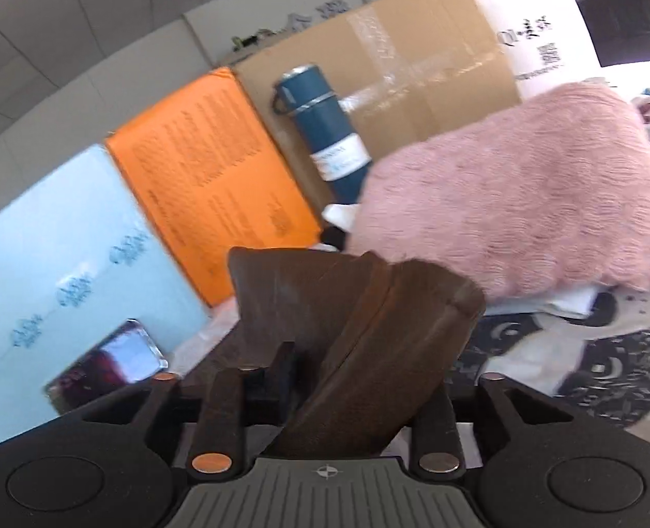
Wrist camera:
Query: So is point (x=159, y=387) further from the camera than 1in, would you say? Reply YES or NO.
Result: YES.
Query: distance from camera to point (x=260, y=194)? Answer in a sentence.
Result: The scene depth at point (x=260, y=194) is 20.4in.
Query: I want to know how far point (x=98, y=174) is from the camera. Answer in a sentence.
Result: The depth of point (x=98, y=174) is 16.0in.
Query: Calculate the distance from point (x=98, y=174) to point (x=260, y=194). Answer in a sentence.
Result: In the real scene, point (x=98, y=174) and point (x=260, y=194) are separated by 8.6in, point to point.
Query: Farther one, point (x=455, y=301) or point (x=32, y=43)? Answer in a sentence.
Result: Between point (x=455, y=301) and point (x=32, y=43), the more distant from the lens is point (x=32, y=43).
